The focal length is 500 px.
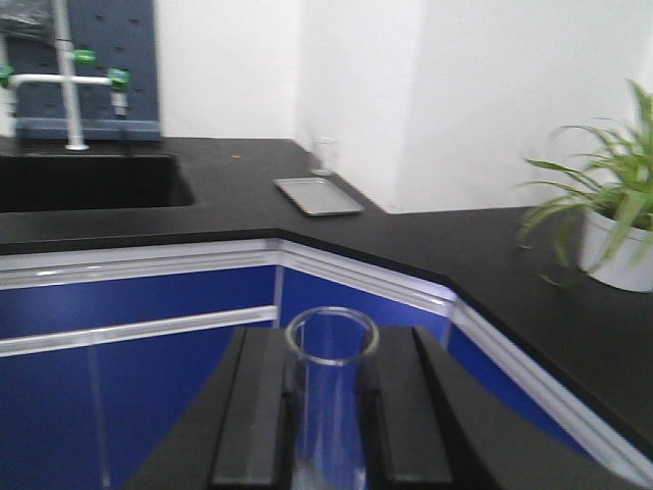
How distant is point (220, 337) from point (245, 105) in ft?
2.777

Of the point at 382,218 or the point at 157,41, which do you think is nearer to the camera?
the point at 382,218

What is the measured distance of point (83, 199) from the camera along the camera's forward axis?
1392 millimetres

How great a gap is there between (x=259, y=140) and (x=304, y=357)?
1.671 meters

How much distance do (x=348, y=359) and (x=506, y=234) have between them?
1.142 metres

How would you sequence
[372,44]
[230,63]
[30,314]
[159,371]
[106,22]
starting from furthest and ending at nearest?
1. [230,63]
2. [106,22]
3. [372,44]
4. [159,371]
5. [30,314]

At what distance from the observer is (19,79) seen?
1.233m

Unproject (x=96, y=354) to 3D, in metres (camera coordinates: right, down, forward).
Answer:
(-0.468, 0.260, 1.039)

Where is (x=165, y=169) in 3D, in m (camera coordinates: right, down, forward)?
(-0.458, -0.166, 1.449)

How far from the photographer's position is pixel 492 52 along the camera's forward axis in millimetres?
1131

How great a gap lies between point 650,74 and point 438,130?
62.5 centimetres

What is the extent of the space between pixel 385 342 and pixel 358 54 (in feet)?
4.147

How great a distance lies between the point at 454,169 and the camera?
1.219 m

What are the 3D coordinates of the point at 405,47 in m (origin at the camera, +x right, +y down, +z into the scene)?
(0.172, -0.388, 1.086)

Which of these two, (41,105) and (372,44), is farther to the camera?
(41,105)

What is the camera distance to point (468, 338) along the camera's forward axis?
3.134 ft

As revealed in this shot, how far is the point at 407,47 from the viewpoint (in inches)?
42.58

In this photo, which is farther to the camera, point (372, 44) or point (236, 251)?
point (372, 44)

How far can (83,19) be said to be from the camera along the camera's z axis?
1.386 m

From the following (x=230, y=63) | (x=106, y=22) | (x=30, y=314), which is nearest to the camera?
(x=30, y=314)

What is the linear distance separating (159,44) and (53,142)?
0.416 metres

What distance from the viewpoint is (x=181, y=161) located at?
1.402m

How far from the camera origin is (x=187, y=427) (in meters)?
0.084
